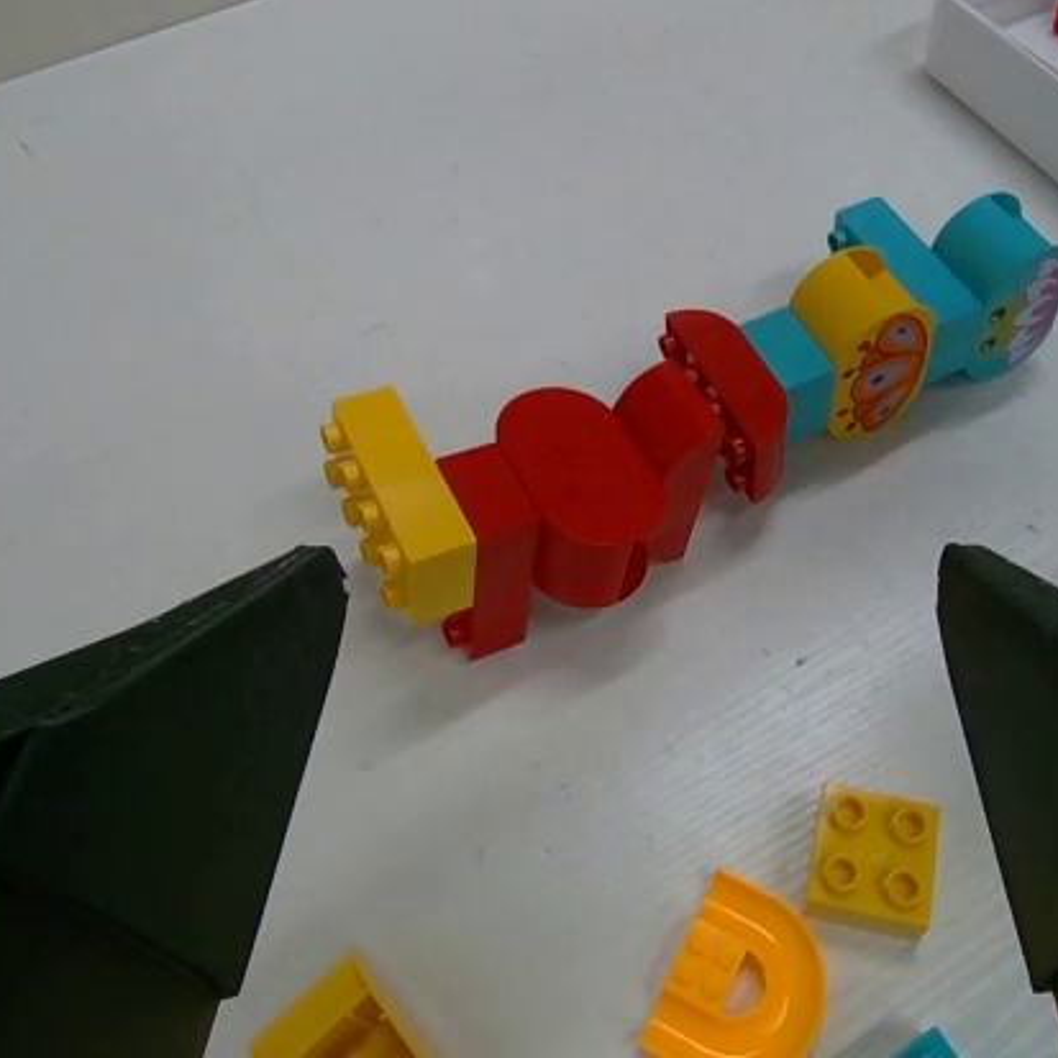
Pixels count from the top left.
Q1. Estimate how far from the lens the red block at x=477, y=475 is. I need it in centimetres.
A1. 28

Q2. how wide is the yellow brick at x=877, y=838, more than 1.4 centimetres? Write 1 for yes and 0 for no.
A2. 1

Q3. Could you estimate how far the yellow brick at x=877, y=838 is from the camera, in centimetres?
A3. 26

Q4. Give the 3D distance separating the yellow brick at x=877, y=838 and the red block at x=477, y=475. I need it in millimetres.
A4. 146

